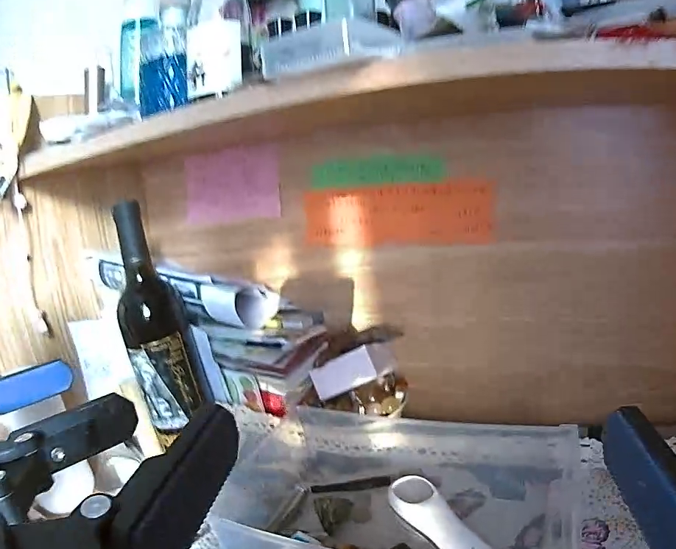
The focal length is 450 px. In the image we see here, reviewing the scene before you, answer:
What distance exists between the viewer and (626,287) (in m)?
0.377

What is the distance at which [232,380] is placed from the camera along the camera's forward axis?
18.34 inches

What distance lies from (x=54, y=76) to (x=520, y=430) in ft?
2.465

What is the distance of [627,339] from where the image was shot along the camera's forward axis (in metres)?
0.387

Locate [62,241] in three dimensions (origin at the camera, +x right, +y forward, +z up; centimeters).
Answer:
(-33.9, 48.1, 4.1)

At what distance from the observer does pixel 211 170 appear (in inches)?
21.46

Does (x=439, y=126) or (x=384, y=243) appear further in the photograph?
(x=384, y=243)

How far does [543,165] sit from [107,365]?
51.7 centimetres

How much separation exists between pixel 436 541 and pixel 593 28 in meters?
0.343

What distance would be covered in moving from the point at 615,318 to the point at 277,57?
38.4 cm

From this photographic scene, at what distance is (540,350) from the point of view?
1.418 ft

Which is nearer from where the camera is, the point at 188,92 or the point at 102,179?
the point at 188,92

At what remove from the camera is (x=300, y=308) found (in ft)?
1.784

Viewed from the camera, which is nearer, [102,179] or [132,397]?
[132,397]

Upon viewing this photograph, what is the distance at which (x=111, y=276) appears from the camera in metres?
0.478

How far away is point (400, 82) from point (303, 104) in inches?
2.65

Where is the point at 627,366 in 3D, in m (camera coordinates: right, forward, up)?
(0.294, 0.393, -0.095)

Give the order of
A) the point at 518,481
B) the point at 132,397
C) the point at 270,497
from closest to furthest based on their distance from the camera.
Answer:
the point at 518,481, the point at 270,497, the point at 132,397

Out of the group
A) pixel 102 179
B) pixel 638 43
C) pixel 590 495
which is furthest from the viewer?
pixel 102 179

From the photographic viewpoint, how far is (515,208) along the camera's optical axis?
0.408 meters

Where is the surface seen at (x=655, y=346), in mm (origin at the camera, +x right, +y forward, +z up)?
(318, 374, -73)

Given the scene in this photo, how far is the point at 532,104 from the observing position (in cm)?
33.8

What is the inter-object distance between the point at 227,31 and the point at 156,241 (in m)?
0.394
